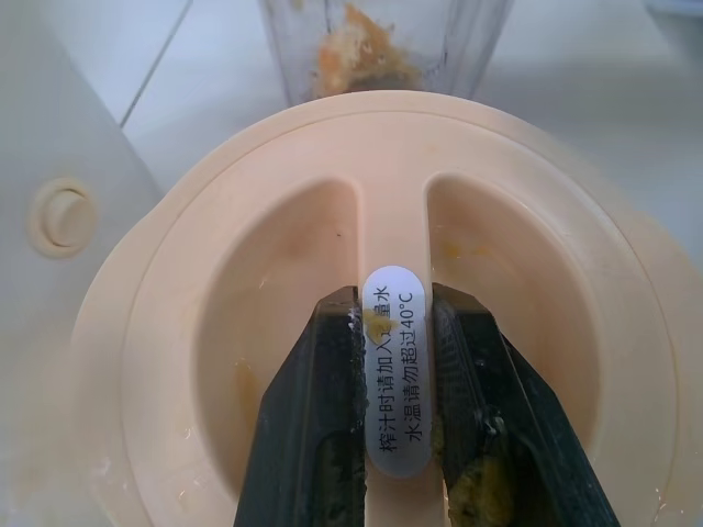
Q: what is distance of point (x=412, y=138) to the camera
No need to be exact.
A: The depth is 4 in.
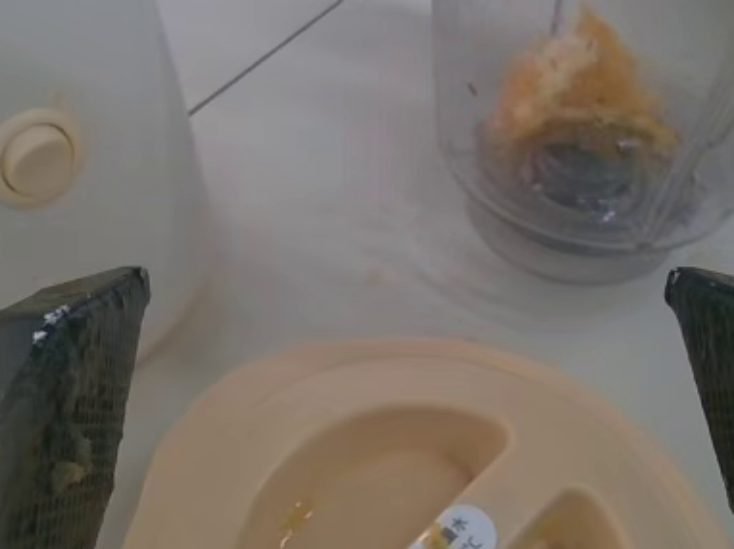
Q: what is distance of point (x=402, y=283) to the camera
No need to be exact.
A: The depth is 10 in.
